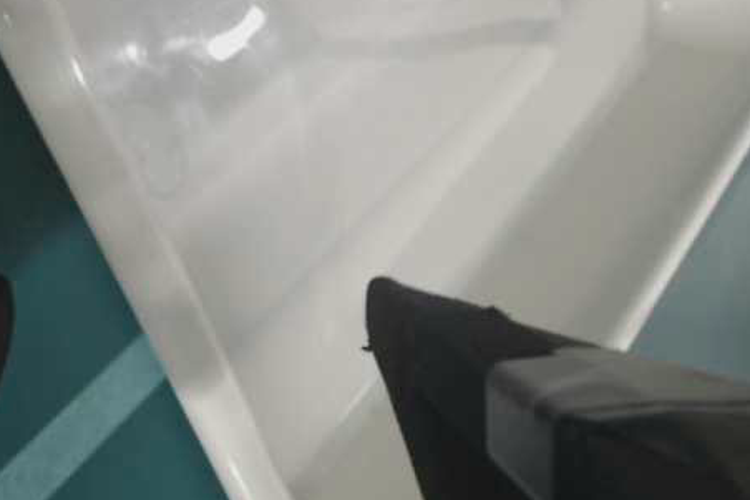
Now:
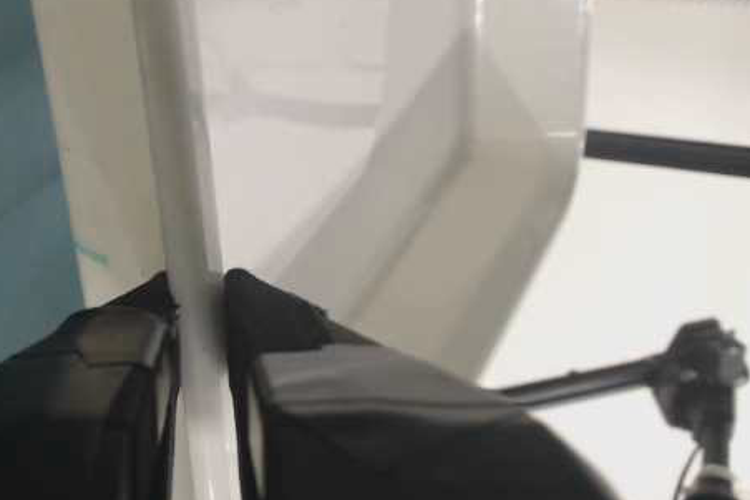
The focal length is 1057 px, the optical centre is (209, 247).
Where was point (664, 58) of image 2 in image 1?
out of view
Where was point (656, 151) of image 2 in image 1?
out of view
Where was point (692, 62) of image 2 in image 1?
out of view
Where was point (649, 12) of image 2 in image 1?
out of view
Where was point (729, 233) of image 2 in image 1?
out of view
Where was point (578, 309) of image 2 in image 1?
out of view
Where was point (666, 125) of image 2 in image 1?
out of view
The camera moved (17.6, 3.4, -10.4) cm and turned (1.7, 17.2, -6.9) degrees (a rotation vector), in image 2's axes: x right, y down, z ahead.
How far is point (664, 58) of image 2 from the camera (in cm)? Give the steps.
In image 1: out of view, so can't triangulate
Estimated depth ≈ 117.5 cm
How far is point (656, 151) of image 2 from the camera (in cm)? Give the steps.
In image 1: out of view, so can't triangulate
Estimated depth ≈ 78.6 cm
